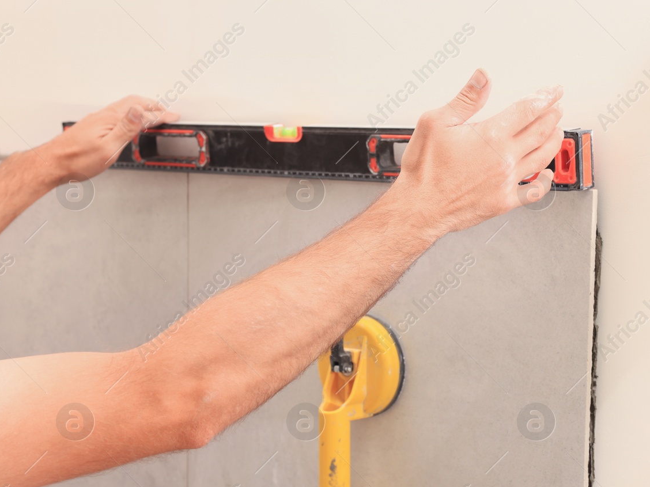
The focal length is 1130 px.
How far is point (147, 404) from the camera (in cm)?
96.6
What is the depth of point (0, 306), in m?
1.62
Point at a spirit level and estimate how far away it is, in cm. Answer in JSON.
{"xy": [310, 151], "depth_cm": 132.5}
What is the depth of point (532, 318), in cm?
124.2
